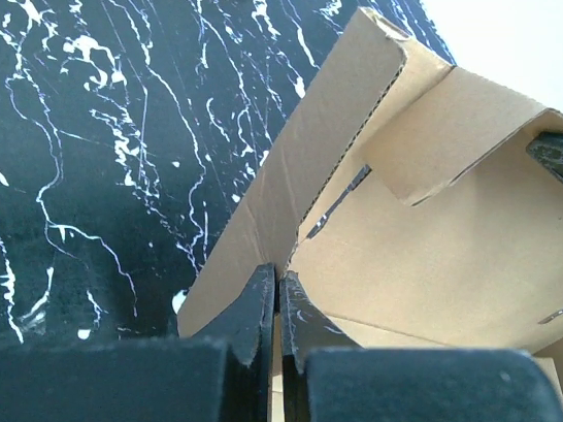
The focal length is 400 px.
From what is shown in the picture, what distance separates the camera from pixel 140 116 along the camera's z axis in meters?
0.282

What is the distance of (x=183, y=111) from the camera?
0.304 meters

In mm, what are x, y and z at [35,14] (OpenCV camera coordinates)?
(-162, -129, 269)

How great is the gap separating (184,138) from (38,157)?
0.314ft

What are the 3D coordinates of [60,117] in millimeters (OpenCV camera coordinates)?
(-136, -58, 250)

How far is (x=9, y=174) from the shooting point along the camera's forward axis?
220 millimetres

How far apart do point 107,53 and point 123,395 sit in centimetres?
30.7

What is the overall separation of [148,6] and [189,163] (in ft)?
0.472

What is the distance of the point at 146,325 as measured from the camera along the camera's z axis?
0.226 metres

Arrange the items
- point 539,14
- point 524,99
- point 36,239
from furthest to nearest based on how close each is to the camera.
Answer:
point 539,14, point 36,239, point 524,99

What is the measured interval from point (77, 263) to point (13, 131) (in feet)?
0.280

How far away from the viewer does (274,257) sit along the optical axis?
143 millimetres

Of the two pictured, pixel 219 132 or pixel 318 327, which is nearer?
pixel 318 327

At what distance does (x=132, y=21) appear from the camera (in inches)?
12.37

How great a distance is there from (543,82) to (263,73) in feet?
1.595

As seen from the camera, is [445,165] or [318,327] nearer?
[318,327]

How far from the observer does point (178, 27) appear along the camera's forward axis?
0.339 metres

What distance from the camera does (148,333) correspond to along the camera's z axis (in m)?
0.225

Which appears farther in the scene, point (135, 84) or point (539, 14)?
point (539, 14)

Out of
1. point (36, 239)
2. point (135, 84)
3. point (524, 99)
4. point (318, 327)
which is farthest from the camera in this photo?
point (135, 84)

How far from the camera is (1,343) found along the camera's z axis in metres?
0.187

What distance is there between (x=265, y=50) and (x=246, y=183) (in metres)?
0.155

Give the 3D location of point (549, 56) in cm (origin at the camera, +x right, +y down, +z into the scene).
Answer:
(40.2, -23.2, 60.4)
